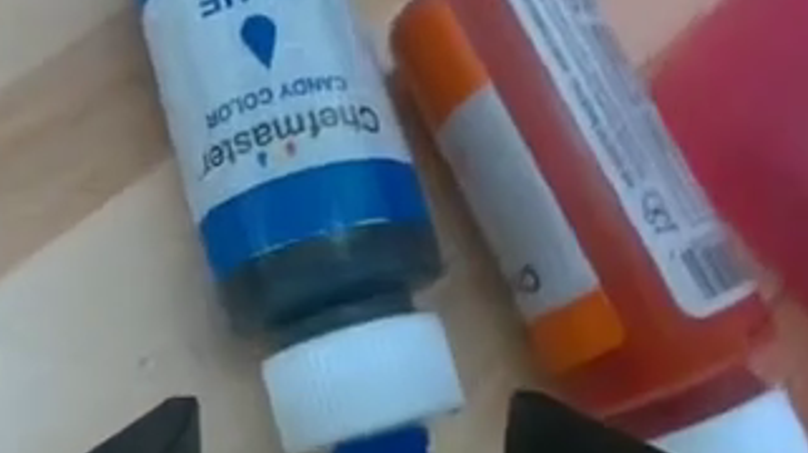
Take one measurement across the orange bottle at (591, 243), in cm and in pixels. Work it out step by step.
Actual span ≈ 3.3 cm
Opposite edges: (511, 283), (701, 189)
Span in the image = √((701 - 511)² + (283 - 189)²) = 212 px
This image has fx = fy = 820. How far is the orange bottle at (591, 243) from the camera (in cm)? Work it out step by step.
Depth = focal length × actual span / span in the image = 820 × 3.3 / 212 = 12.8 cm
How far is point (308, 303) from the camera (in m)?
0.112
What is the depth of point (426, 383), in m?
0.114
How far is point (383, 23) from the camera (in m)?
0.165
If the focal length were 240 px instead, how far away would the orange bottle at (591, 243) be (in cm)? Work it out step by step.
Depth = focal length × actual span / span in the image = 240 × 3.3 / 212 = 3.7 cm
